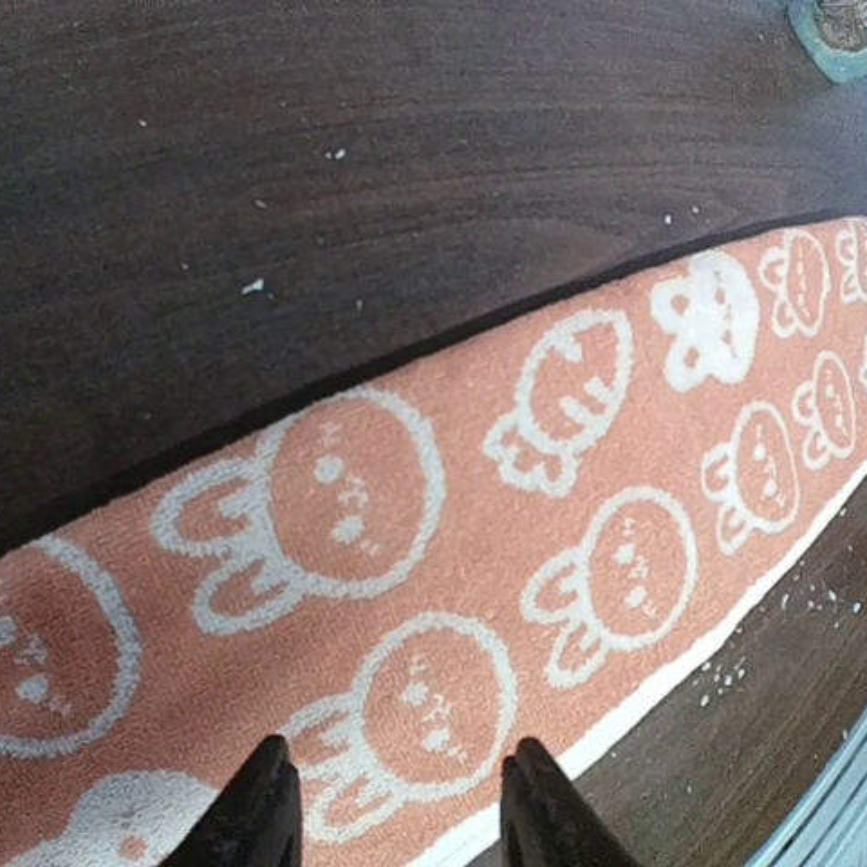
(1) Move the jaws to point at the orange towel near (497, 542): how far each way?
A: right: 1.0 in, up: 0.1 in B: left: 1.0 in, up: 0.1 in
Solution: A: right: 1.0 in, up: 0.1 in
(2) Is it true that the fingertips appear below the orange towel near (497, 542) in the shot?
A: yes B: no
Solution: A: yes
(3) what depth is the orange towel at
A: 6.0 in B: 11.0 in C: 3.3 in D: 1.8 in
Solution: A: 6.0 in
